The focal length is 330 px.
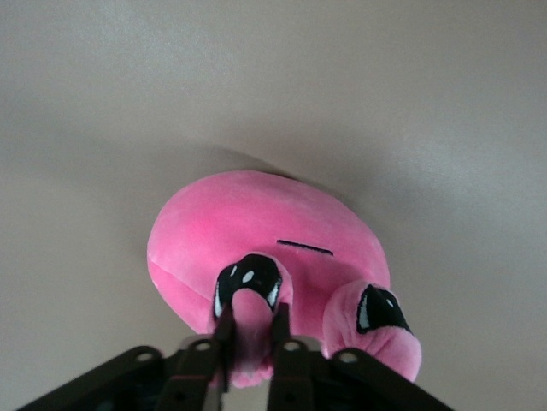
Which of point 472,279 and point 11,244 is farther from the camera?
point 472,279

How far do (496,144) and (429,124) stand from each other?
6.9 centimetres

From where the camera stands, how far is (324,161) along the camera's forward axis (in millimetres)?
303

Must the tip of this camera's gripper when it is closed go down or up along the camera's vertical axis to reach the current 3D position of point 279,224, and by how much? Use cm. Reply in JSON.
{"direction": "up", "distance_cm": 5.3}

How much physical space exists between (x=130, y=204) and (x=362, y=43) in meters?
0.248

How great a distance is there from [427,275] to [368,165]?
0.451 ft

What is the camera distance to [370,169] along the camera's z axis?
1.008ft

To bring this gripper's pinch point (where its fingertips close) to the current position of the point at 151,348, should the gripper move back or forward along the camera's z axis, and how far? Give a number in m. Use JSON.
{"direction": "back", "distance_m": 0.048}

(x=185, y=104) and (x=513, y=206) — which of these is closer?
(x=185, y=104)

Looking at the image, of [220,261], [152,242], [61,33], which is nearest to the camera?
[220,261]

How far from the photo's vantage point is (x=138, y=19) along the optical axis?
0.260 meters

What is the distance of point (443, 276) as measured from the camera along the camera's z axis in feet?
1.140

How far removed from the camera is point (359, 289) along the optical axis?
16.6cm

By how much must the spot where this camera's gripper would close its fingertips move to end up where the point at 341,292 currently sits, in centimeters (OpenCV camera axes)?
(4.4, -1.9, 0.8)

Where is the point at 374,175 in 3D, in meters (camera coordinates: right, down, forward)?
(0.092, -0.031, 0.310)

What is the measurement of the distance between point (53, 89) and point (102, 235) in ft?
0.435

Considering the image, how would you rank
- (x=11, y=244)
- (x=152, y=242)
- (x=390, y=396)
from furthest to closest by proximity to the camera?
(x=11, y=244) → (x=152, y=242) → (x=390, y=396)

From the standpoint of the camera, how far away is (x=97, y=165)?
0.961 feet

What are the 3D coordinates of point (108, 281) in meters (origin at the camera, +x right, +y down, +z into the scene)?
(-0.167, 0.072, 0.328)

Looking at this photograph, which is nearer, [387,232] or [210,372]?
[210,372]

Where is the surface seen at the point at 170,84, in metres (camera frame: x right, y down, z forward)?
(-0.088, -0.104, 0.276)

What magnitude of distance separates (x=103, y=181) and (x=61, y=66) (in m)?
0.098

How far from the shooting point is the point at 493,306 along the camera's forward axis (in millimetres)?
363

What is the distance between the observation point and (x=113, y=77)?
0.892ft

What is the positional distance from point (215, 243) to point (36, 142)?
21.0 centimetres

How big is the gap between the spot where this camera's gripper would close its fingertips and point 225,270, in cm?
3.5

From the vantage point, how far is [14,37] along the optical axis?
259 mm
